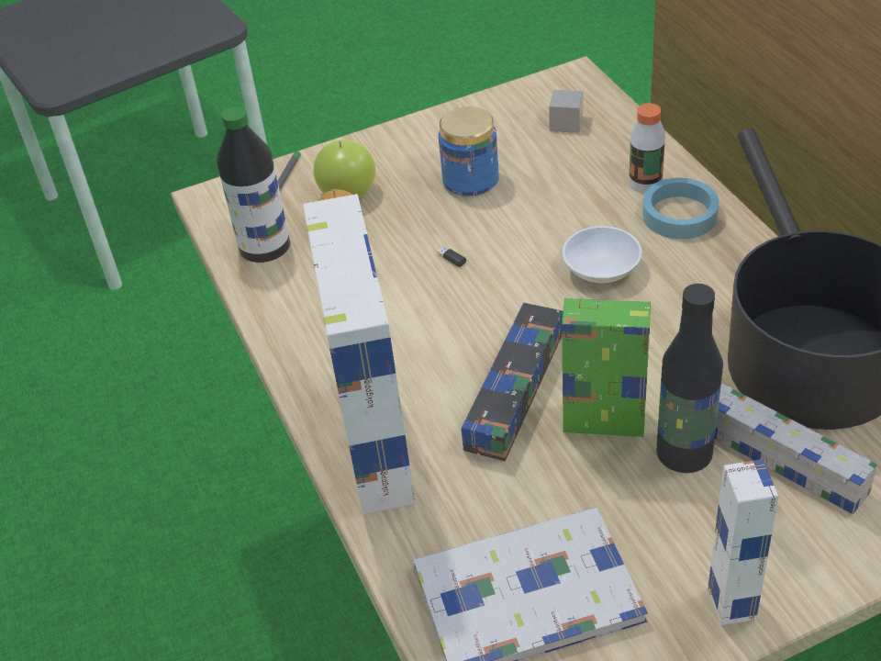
[request] What's the distance from my viewpoint to the jar at (x=468, y=151) (m)?
[reply] 1.62
[request] How far back from the bottle at (x=251, y=190) is the spot at pixel (x=61, y=398) along the optical axis (m)?
[reply] 0.84
[request] Give me the range from the camera to the pot at (x=807, y=313). I need it in m.
[reply] 1.47
[request] What's the distance to the USB stick at (x=451, y=256) from the camera position (m)?
[reply] 1.58
[request] Estimate how far from the lens the spot at pixel (x=334, y=450) is. I need it in m.
[reply] 1.38
[request] In this picture, how far from the camera is the spot at pixel (x=235, y=156) (m)?
[reply] 1.51
